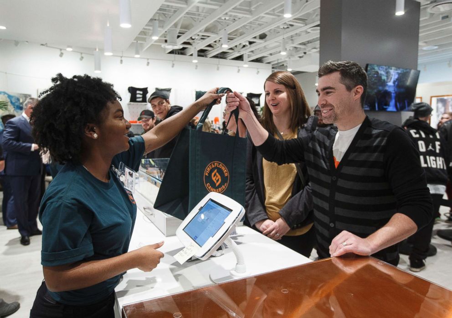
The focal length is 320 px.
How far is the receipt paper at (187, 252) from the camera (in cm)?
112.6
